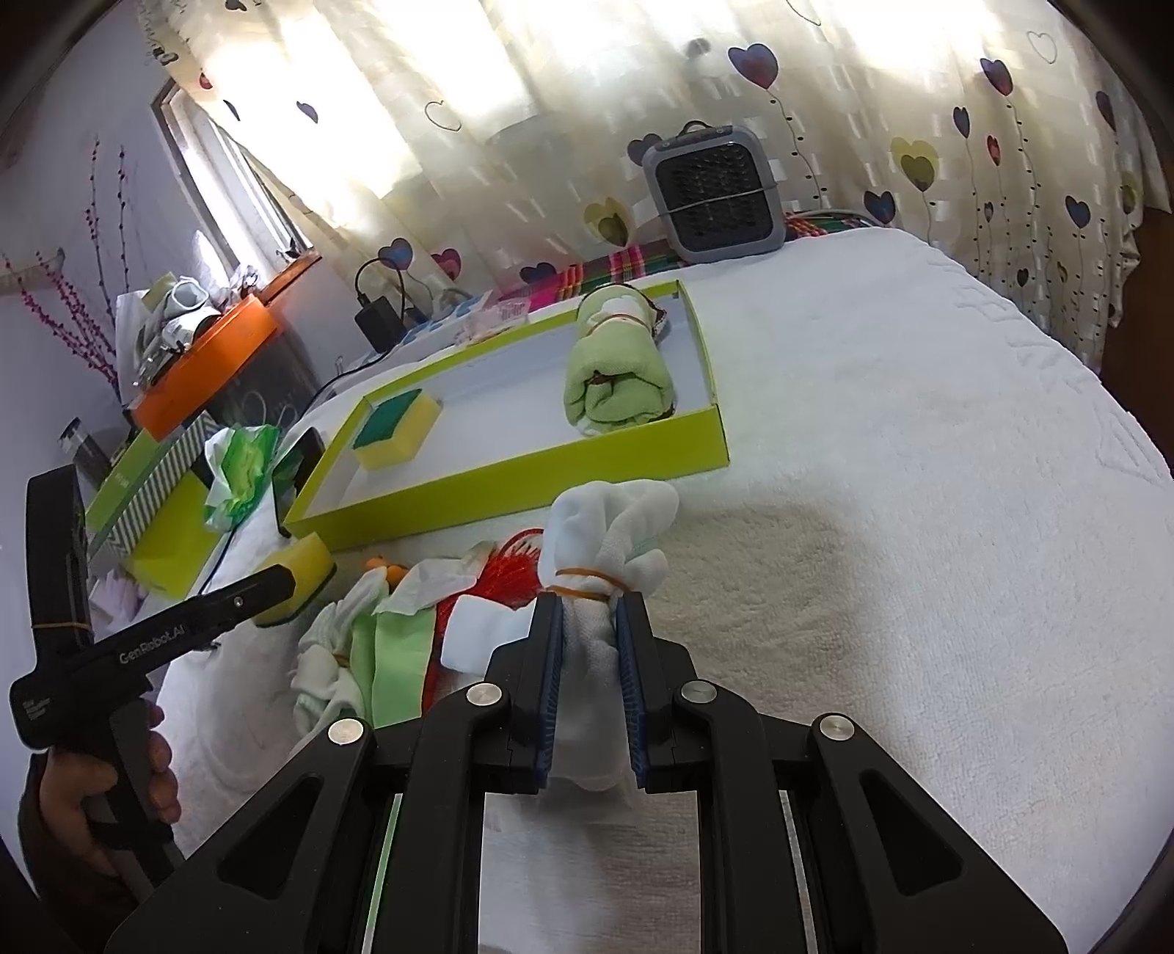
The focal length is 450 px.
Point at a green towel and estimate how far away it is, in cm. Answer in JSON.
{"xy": [617, 372], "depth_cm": 20.2}
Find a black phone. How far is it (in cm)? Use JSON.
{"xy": [295, 468], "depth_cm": 38.7}
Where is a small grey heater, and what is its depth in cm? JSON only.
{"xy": [711, 180], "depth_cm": 32.7}
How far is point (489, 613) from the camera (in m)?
0.128
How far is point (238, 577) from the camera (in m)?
0.320
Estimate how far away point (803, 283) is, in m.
0.283
